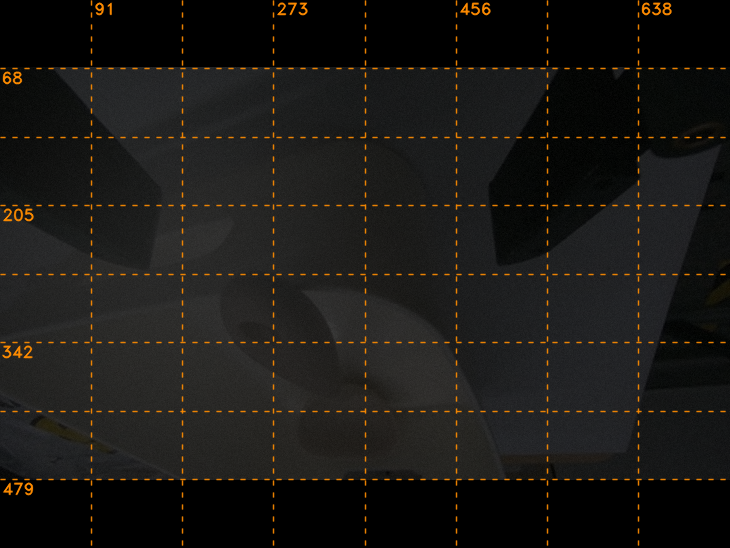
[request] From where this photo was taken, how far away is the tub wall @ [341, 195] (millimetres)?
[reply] 128 millimetres.
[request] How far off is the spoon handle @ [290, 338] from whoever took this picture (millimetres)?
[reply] 83 millimetres.
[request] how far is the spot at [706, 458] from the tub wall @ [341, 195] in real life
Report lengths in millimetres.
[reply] 1549 millimetres.
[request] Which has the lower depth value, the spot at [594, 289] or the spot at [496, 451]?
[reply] The spot at [496, 451].
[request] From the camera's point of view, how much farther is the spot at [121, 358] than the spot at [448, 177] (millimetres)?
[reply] 43 millimetres.
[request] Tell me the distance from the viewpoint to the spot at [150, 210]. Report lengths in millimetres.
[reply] 91 millimetres.
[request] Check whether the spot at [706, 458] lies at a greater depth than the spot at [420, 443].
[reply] Yes.
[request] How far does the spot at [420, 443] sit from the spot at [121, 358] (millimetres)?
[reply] 237 millimetres.
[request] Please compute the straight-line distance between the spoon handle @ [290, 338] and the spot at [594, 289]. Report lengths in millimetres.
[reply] 200 millimetres.
